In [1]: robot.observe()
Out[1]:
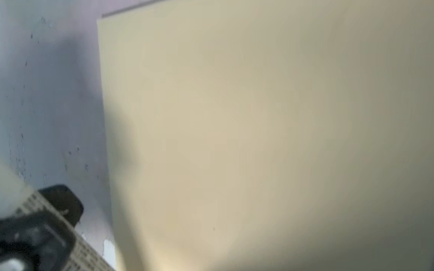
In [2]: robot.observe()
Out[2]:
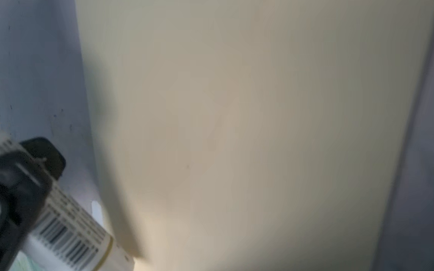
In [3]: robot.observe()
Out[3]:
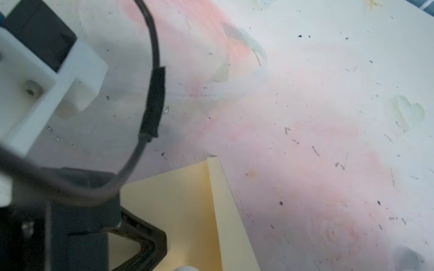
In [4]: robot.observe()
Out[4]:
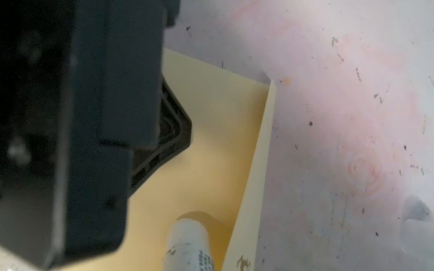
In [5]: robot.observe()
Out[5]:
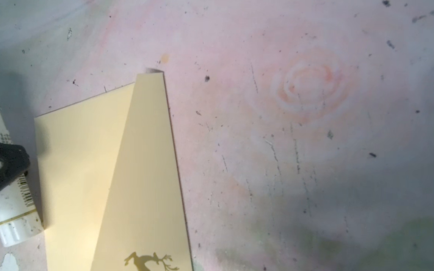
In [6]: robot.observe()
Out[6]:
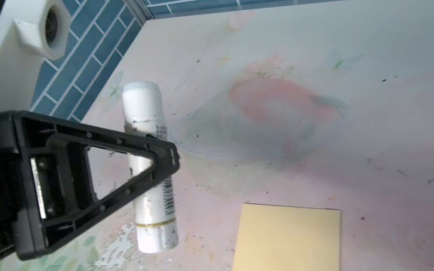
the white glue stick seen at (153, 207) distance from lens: 14 centimeters
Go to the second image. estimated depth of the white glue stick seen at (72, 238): 8 centimeters
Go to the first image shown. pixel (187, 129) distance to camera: 8 centimeters
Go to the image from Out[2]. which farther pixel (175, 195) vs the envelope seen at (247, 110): Pixel (175, 195)
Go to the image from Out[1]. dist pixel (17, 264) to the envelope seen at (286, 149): 9 centimeters
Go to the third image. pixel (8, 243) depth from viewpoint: 7 centimeters
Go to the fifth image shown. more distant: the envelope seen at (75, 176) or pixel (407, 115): The envelope seen at (75, 176)
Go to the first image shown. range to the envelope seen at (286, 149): 7 centimeters
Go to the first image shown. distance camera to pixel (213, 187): 8 centimeters
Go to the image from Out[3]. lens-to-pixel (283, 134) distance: 24 centimeters
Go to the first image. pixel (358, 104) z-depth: 6 centimeters
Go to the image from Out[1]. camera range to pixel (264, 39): 7 centimeters
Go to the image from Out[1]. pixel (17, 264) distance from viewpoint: 7 centimeters
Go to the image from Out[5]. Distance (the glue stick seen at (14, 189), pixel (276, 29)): 19 centimeters
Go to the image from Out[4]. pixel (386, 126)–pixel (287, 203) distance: 11 centimeters
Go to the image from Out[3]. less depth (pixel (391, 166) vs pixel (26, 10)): Pixel (26, 10)
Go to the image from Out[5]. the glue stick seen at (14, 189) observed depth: 15 centimeters
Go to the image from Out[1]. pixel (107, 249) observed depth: 13 centimeters
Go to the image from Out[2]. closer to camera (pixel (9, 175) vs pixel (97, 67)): Pixel (9, 175)
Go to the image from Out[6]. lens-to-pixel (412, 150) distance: 30 centimeters
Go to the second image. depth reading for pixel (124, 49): 9 centimeters
